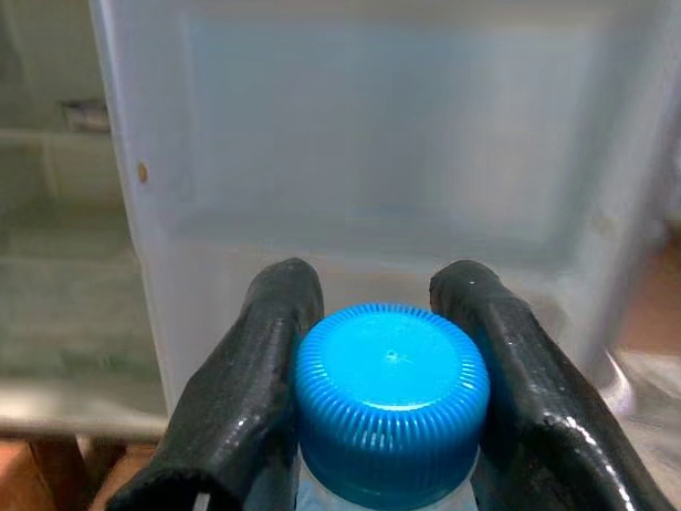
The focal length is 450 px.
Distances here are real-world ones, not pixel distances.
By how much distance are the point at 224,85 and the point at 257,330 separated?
320 millimetres

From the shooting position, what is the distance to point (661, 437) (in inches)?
40.16

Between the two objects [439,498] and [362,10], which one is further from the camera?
[362,10]

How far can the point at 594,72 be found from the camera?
294 mm

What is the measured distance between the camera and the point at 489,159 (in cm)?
33.8

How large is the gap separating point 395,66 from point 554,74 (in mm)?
109

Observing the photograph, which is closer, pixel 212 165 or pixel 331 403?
pixel 331 403

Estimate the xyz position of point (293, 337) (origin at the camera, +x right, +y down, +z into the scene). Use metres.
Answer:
(-0.008, 0.013, 0.072)

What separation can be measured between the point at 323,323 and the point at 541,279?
0.313 m

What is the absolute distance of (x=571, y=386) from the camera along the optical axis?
0.060 metres

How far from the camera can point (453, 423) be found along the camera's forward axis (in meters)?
0.061

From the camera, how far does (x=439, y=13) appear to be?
0.962 ft

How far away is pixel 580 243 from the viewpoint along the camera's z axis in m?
0.328

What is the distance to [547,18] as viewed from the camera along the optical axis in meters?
0.287

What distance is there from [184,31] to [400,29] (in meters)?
0.161

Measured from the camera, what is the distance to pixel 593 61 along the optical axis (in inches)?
11.47

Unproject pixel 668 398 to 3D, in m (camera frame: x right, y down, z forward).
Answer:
(0.840, 0.367, 1.138)

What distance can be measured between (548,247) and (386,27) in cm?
20.5

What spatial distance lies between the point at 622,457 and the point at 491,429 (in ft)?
0.055

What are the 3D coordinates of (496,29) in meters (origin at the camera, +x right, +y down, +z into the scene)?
(0.105, -0.151, 0.295)
